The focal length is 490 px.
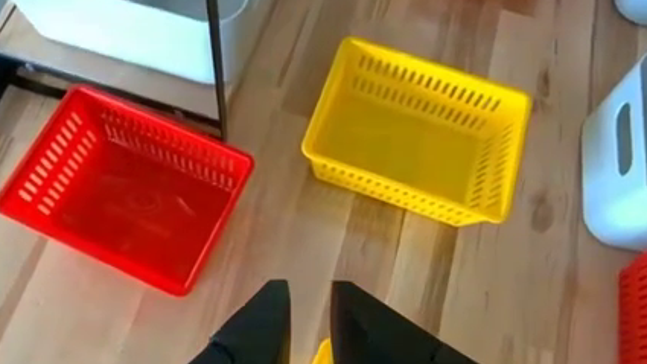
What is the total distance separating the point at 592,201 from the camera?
41.7 cm

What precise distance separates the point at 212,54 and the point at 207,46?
12 millimetres

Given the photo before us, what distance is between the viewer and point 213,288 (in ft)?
1.207

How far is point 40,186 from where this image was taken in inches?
13.75

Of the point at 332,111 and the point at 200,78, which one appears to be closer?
the point at 200,78

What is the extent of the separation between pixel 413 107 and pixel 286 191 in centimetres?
13.3

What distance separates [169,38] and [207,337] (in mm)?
212

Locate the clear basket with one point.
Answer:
(125, 2)

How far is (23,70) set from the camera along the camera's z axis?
16.03 inches

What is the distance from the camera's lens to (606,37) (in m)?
0.511

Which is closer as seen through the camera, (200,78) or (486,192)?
(200,78)

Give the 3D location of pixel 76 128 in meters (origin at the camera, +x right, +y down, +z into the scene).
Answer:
(-0.192, -0.042, 0.368)

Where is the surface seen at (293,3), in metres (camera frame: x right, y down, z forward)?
(-0.031, -0.170, 0.485)

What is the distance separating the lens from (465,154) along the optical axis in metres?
0.439

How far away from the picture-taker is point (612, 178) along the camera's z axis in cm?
39.5

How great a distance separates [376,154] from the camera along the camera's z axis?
42.8 cm

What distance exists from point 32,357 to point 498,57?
472 mm
